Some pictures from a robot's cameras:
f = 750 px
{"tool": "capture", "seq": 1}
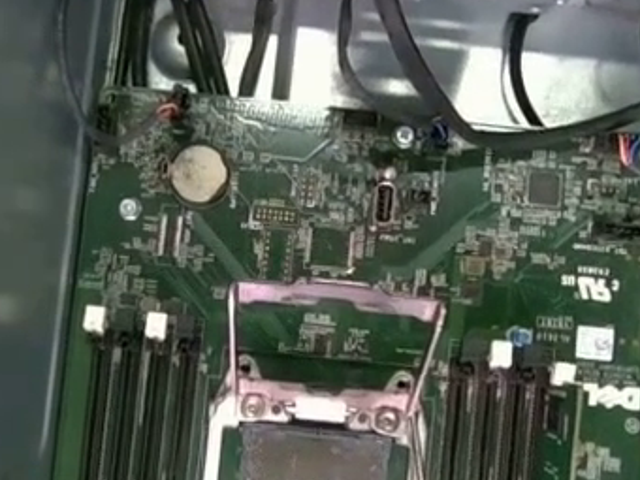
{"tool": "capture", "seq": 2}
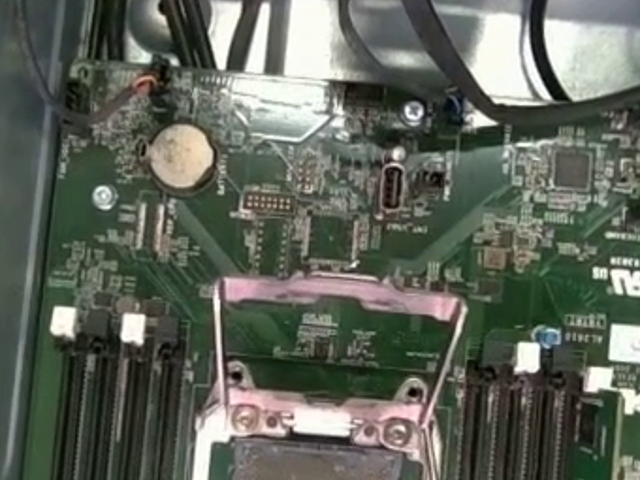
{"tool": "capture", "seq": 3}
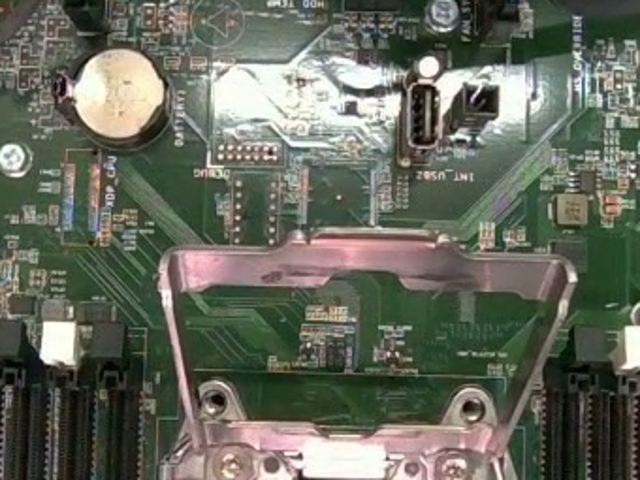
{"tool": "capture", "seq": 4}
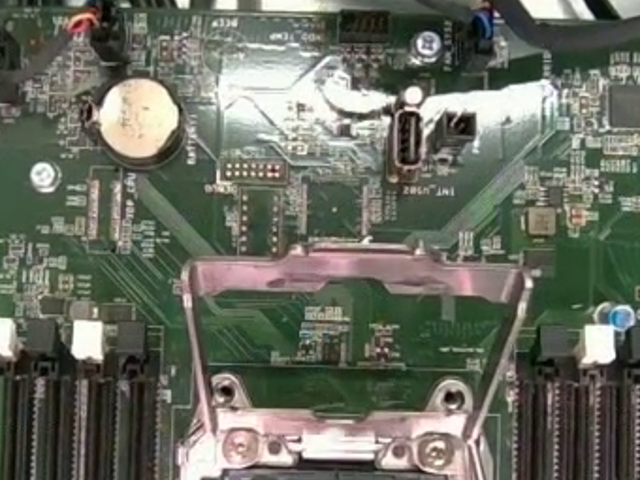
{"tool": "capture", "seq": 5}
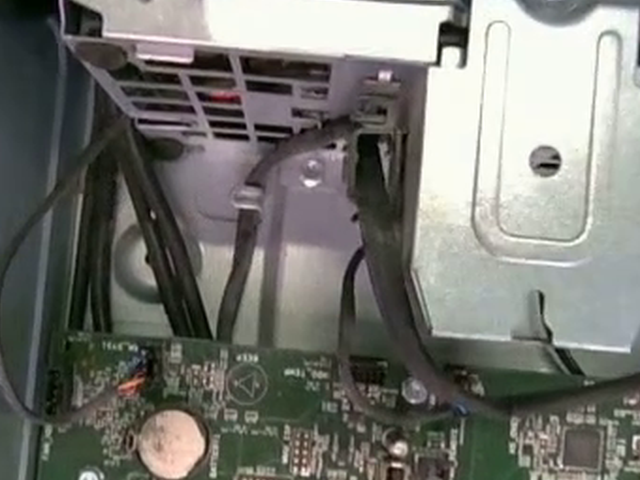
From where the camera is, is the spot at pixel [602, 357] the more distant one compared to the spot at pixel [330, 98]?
yes
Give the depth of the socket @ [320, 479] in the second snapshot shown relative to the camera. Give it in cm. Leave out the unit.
22.4
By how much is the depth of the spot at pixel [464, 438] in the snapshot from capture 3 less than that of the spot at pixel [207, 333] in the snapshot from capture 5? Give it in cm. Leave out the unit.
7.7
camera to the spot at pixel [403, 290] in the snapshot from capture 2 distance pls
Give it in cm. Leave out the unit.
23.1
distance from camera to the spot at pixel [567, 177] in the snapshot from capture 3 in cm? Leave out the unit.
16.9
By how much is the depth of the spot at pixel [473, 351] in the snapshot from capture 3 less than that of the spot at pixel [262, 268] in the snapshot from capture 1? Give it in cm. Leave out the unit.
10.1
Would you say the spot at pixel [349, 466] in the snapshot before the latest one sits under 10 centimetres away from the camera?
no
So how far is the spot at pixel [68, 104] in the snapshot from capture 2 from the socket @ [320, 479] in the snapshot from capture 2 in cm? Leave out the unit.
13.9
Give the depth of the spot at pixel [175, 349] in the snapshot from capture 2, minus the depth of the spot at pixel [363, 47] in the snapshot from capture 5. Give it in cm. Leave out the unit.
6.8
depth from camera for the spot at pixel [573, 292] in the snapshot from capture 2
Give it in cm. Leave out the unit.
23.6
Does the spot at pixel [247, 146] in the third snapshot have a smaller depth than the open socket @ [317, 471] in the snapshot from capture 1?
yes
